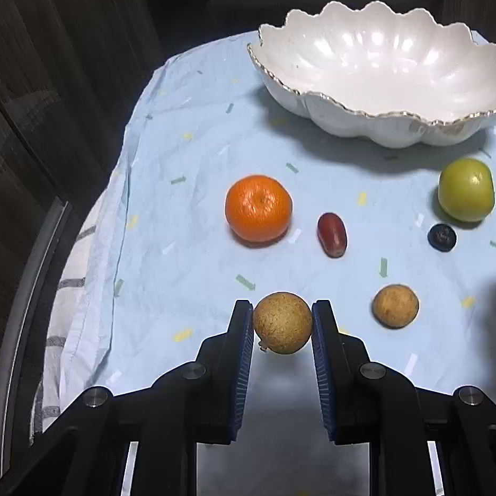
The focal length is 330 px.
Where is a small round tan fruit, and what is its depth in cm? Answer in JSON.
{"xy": [281, 315], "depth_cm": 11.0}
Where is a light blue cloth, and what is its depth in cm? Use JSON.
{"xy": [166, 263], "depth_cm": 23.1}
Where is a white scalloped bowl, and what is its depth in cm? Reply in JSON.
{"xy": [384, 76], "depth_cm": 34.8}
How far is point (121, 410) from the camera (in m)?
0.06
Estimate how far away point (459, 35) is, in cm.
31.3
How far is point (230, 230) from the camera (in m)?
0.24
